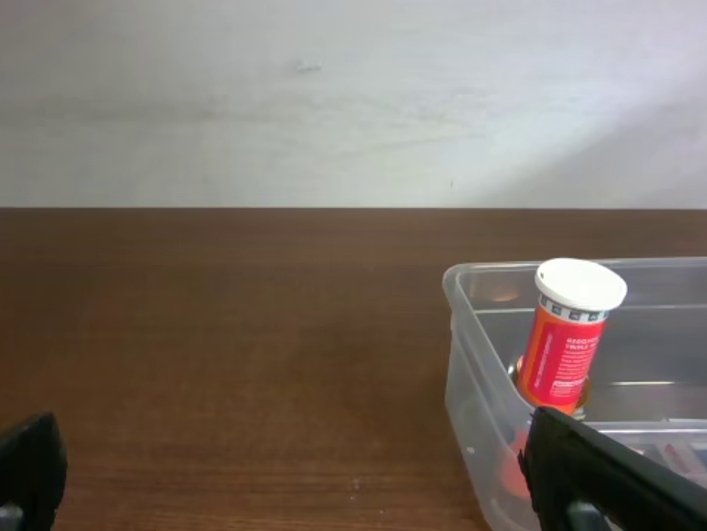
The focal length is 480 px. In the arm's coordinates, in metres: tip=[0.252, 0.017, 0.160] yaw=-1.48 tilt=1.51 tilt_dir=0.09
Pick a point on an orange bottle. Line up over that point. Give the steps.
Orange bottle: at (569, 338)
Going straight down, the gripper lands: below the image
Gap right in the image ≈ 0.114 m
Gap up in the image ≈ 0.096 m
Image right, in the arm's axes = (cos(yaw), sin(yaw)) = (cos(-1.48), sin(-1.48)) = (0.091, -0.996)
Image up, in the arm's axes = (-sin(yaw), cos(yaw)) = (0.996, 0.091)
Move = gap right × image right + gap up × image up = 0.114 × (0.091, -0.996) + 0.096 × (0.996, 0.091) = (0.106, -0.105) m
Target = tip + move = (0.252, 0.017) + (0.106, -0.105) = (0.358, -0.088) m
Distance to move = √(0.106² + (-0.105)²) = 0.149 m
Lined up to begin with (within 0.02 m)? 0.149 ≥ 0.02, so no
